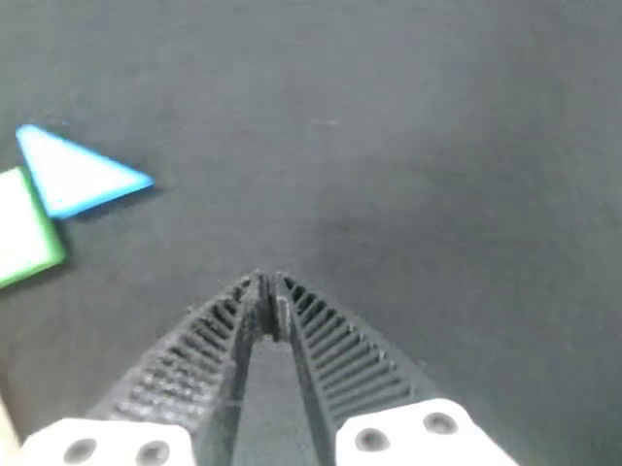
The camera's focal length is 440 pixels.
Guess how far the point at (x=475, y=361) is from the lens. I need it in inches. 6.1 inches
What is the distance between the camera and the point at (x=517, y=124) in inches? 6.5 inches
How far away from the viewer does the point at (x=357, y=241) sit in inches? 6.3 inches
